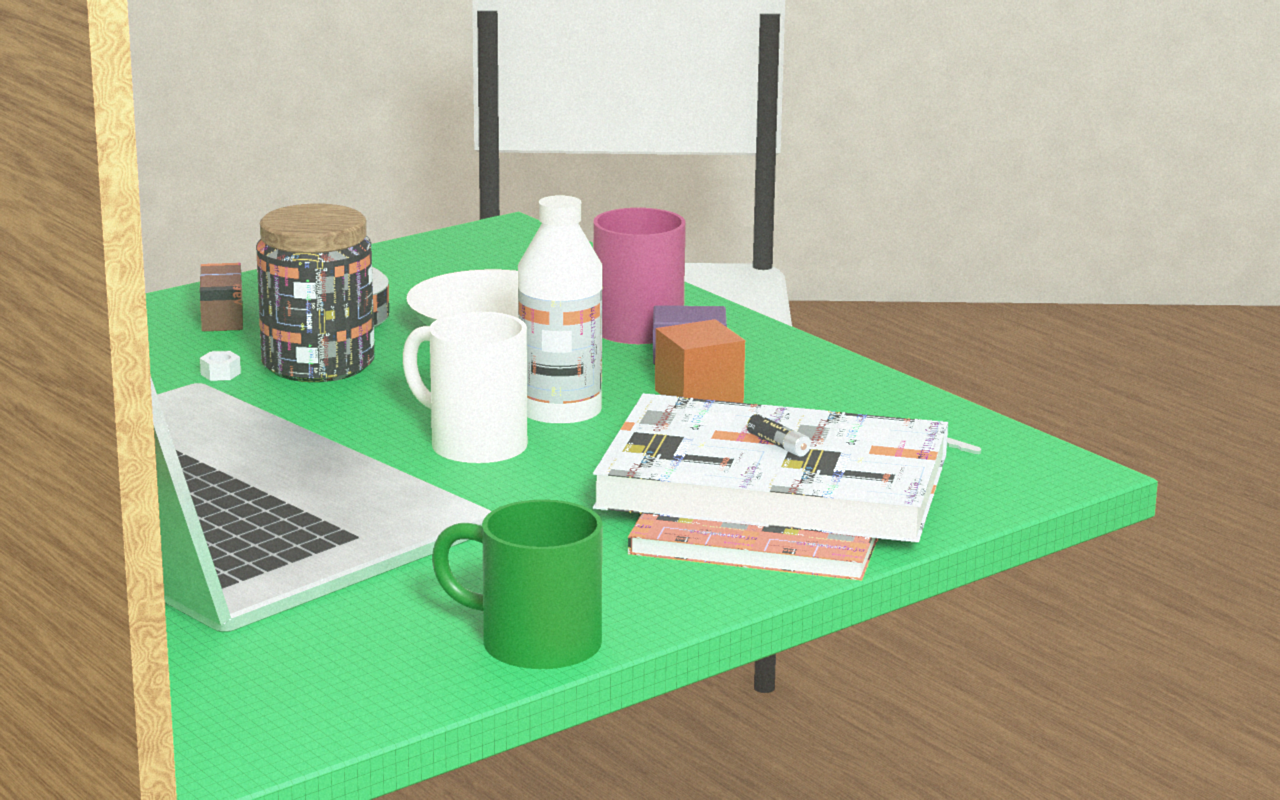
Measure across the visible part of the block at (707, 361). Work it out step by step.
Physical span ≈ 6.7 cm
Opposite edges: (655, 361), (744, 361)
Span in pixels = 744 - 655 = 89 px
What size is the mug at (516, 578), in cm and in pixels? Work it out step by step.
Physical span ≈ 10.0 cm
Opposite edges: (516, 502), (516, 666)
Span in pixels = 666 - 502 = 164 px
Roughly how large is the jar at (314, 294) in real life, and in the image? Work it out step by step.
Physical span ≈ 13.5 cm
Opposite edges: (312, 203), (317, 381)
Span in pixels = sqrt((317 - 312)^2 + (381 - 203)^2) = 178 px
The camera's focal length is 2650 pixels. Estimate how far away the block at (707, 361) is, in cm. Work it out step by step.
Depth = focal length * physical span / span in pixels = 2650 * 6.7 / 89 = 199.5 cm
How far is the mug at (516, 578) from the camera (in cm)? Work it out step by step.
Depth = focal length * physical span / span in pixels = 2650 * 10.0 / 164 = 161.6 cm
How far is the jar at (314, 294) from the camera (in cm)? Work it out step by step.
Depth = focal length * physical span / span in pixels = 2650 * 13.5 / 178 = 201.0 cm
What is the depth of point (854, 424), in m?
1.813
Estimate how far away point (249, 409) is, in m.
1.898
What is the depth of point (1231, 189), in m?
4.869
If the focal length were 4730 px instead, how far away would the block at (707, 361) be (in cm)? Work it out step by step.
Depth = focal length * physical span / span in pixels = 4730 * 6.7 / 89 = 356.1 cm
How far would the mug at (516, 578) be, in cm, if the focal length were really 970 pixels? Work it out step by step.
Depth = focal length * physical span / span in pixels = 970 * 10.0 / 164 = 59.1 cm
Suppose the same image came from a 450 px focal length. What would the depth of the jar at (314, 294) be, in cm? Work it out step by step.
Depth = focal length * physical span / span in pixels = 450 * 13.5 / 178 = 34.1 cm
